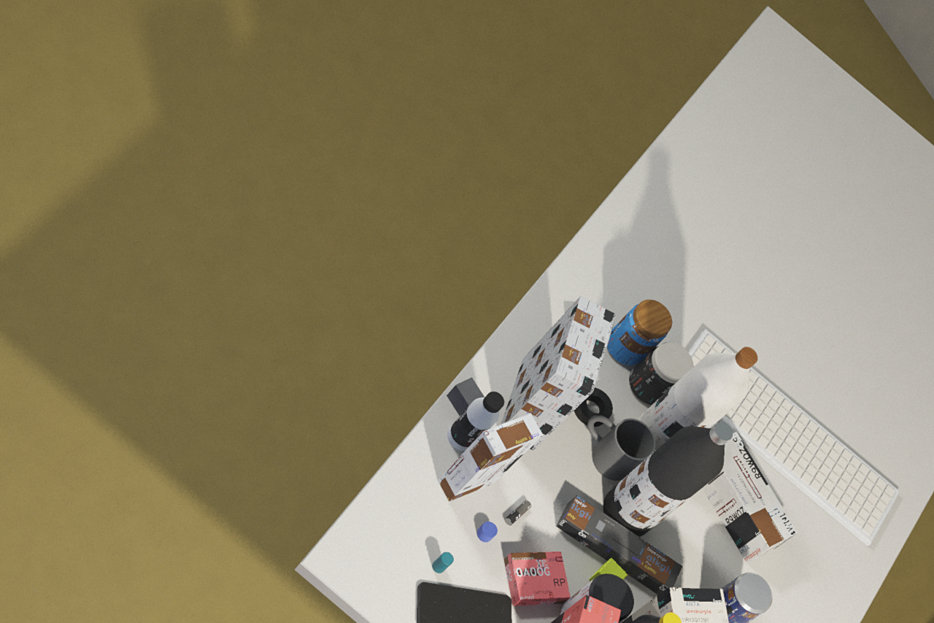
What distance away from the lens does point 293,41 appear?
170.18 inches

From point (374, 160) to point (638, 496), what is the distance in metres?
1.604

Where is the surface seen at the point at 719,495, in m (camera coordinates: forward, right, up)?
(3.009, 0.407, -0.298)

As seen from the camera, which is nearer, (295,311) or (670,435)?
(670,435)

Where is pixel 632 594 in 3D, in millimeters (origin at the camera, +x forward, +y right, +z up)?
(2762, 245, -419)

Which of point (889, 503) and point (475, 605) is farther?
point (889, 503)

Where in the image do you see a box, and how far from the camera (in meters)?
(619, 545), 2.882 meters

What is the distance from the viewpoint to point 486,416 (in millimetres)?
2809

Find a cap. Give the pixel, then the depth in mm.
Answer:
(487,532), 2818 mm

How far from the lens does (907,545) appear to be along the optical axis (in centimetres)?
432.2

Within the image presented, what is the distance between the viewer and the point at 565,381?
2773 mm

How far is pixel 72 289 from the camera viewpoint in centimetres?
379.5

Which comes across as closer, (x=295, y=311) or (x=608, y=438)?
(x=608, y=438)

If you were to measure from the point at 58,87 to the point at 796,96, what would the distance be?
1.577m

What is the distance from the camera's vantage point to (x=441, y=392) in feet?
13.196

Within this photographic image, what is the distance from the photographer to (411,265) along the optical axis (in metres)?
4.152

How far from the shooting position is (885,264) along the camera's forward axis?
3.444 m

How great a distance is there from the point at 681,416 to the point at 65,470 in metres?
1.321

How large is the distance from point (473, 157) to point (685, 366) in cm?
145.8
